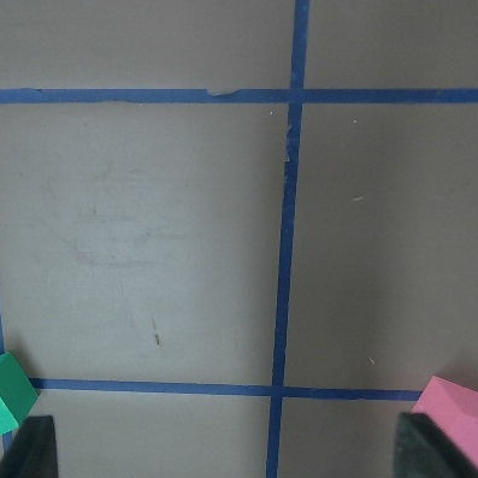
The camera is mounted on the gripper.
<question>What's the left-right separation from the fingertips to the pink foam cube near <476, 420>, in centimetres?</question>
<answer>19.5 cm right</answer>
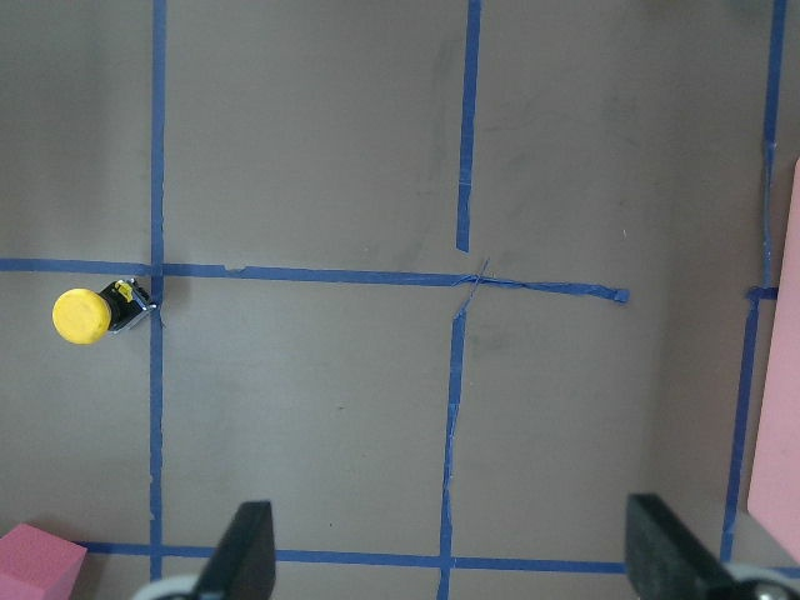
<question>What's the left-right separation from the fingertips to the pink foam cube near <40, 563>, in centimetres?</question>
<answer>29.7 cm left</answer>
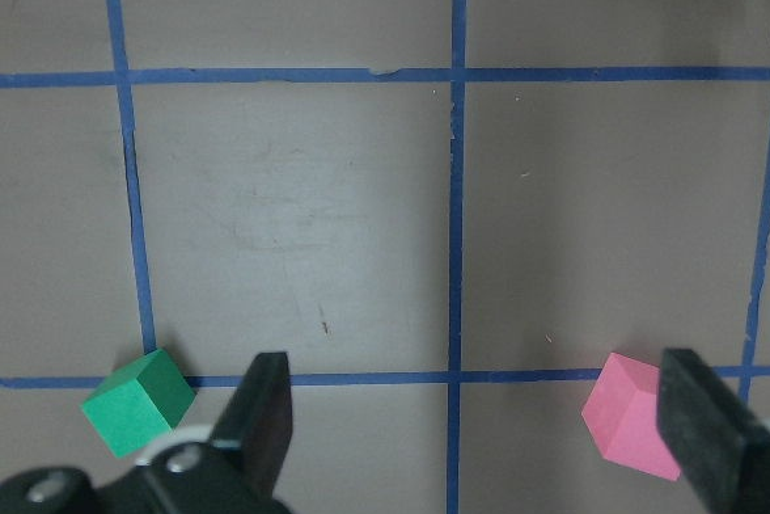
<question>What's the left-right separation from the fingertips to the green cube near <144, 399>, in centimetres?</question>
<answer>21.9 cm left</answer>
